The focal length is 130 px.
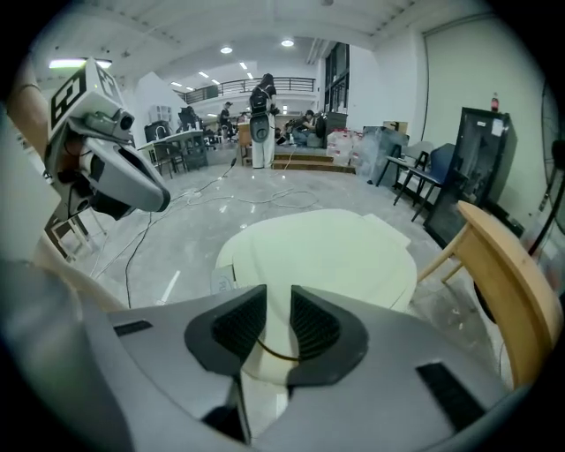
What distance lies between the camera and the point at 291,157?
2.294 metres

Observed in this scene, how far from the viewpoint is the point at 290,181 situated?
1.620m

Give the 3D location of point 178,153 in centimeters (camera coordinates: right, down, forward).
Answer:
(-207.0, -142.1, 213.2)

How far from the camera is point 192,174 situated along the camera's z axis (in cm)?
209.0

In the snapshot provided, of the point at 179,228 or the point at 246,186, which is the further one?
the point at 246,186

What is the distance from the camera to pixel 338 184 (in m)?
1.596

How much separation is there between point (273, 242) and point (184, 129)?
3.308m

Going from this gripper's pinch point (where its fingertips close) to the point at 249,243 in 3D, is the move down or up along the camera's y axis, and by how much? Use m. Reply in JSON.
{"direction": "up", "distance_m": 0.028}

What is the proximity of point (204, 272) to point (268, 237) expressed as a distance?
585 mm

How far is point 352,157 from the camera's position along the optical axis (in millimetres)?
2072

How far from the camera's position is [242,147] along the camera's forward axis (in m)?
2.266

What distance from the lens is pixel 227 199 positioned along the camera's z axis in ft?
4.009

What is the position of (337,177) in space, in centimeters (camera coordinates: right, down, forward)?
(84.0, -66.4, 181.5)

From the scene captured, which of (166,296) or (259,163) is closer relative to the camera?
(166,296)

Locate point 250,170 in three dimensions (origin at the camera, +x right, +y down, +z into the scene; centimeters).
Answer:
(-49.5, -85.2, 206.3)

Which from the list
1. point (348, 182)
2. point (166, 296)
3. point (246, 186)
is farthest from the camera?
point (348, 182)

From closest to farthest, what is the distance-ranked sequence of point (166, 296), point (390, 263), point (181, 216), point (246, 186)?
point (390, 263), point (166, 296), point (181, 216), point (246, 186)

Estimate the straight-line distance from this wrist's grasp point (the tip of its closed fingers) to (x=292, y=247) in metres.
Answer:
0.059

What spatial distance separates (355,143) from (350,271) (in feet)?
8.796

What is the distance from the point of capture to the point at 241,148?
2252mm

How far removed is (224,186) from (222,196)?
0.291 metres

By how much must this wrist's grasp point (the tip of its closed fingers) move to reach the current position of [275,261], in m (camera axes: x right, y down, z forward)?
(0.002, -0.010, 0.038)

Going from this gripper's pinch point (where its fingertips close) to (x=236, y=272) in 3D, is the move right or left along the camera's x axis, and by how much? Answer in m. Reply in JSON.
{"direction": "left", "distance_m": 0.042}

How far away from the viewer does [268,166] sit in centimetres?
218.0

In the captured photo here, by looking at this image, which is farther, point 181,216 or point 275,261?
point 181,216

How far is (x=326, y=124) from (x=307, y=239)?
3.274 metres

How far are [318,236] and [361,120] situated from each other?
3596 mm
